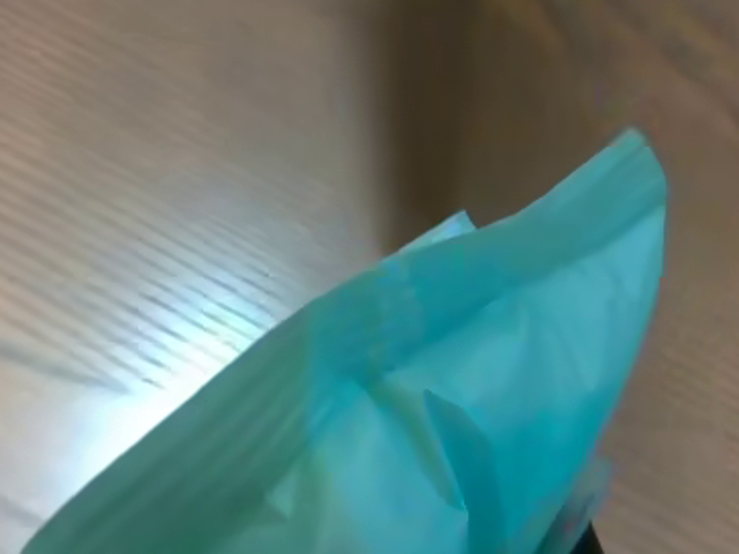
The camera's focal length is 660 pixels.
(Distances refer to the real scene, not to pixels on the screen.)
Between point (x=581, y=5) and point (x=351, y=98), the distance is 86 millimeters.
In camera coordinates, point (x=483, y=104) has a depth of 234 millimeters.
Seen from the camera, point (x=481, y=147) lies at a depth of 237 millimeters.
